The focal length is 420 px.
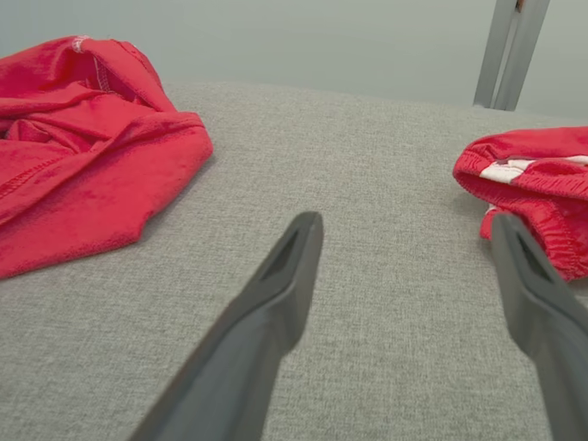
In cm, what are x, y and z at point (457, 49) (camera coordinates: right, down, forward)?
(26.4, -28.4, 64.0)

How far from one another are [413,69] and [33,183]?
59.6cm

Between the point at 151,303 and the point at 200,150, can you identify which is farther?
the point at 200,150

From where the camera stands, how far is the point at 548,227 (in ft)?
0.64

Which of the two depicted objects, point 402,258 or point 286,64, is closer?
point 402,258

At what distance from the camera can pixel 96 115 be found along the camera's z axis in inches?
11.61

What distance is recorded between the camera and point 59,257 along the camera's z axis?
0.803 ft

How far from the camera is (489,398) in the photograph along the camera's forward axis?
0.561 ft

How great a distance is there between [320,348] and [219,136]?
0.668ft

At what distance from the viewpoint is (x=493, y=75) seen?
650 millimetres

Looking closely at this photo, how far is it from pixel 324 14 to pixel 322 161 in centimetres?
45.7

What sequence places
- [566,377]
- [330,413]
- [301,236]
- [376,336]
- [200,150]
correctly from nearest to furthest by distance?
1. [566,377]
2. [301,236]
3. [330,413]
4. [376,336]
5. [200,150]

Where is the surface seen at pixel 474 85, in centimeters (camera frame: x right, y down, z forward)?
(30.6, -23.5, 66.9)

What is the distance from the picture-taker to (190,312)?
8.59 inches

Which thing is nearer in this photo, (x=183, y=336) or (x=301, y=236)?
(x=301, y=236)

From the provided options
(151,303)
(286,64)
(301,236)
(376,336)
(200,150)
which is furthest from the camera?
(286,64)

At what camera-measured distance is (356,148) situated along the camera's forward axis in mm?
323

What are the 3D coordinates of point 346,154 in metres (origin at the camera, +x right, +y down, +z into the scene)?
(0.039, -0.051, 0.315)

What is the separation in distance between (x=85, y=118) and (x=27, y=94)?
74 millimetres

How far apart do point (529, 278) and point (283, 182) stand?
221mm

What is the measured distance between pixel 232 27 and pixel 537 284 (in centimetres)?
73.2

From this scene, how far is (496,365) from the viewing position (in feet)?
0.59

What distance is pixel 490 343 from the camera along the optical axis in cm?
18.9
